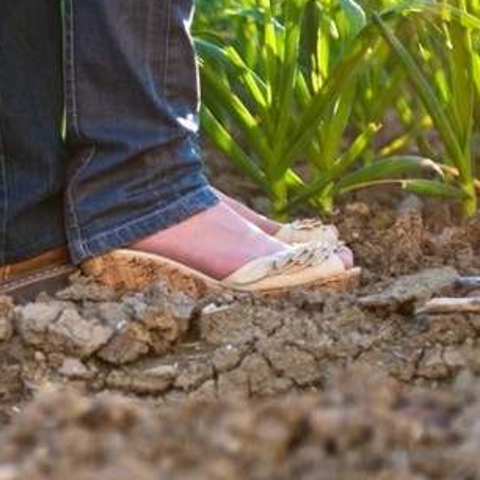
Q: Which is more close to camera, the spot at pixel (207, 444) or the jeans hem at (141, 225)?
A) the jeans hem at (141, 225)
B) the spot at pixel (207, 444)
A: B
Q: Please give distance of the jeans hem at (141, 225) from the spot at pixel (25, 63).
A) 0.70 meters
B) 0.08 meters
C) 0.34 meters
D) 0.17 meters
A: D
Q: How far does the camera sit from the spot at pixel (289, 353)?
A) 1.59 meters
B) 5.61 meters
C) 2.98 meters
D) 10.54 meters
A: A
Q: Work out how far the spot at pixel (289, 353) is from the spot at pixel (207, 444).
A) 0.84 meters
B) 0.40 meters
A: B
